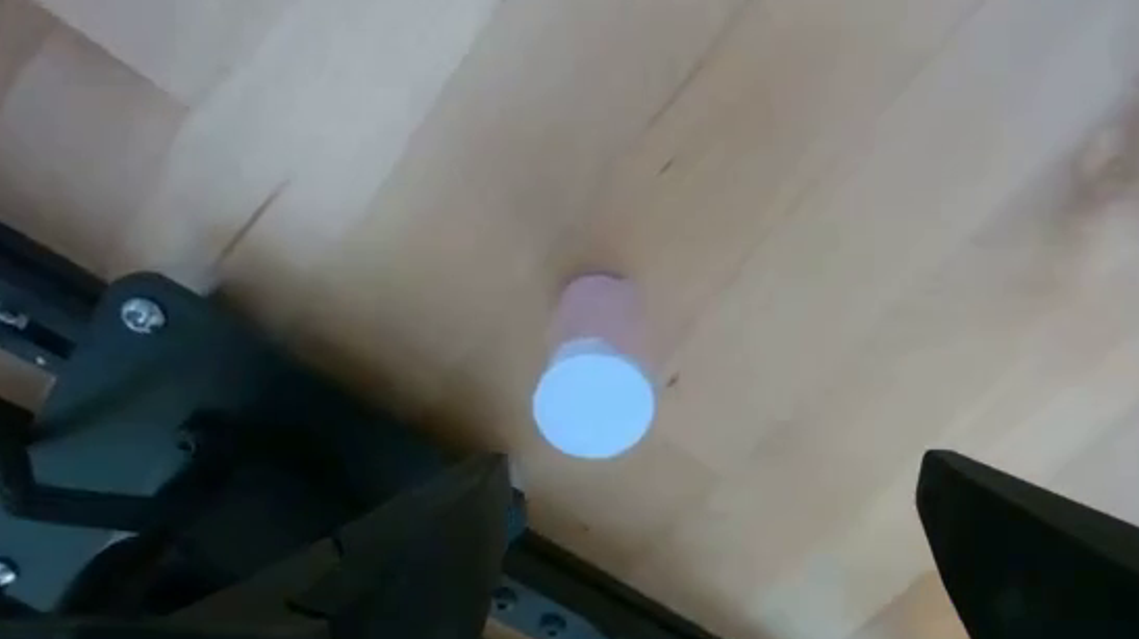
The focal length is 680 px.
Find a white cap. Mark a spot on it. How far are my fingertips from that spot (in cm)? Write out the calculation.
Where the fingertips would meet: pixel (709, 486), depth ≈ 11.0 cm
White cap: pixel (592, 392), depth ≈ 14.7 cm
Forward = object depth - fingertip depth = 14.7 - 11.0 = 3.7 cm
Right of the fingertips ≈ -2.2 cm
Down from the fingertips ≈ -1.4 cm
Total distance = √(forward² + right² + down²) = √(3.7² + (-2.2)² + (-1.4)²) = 4.5 cm
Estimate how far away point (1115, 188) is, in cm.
19.5
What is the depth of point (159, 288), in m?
0.165
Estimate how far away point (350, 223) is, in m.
0.186
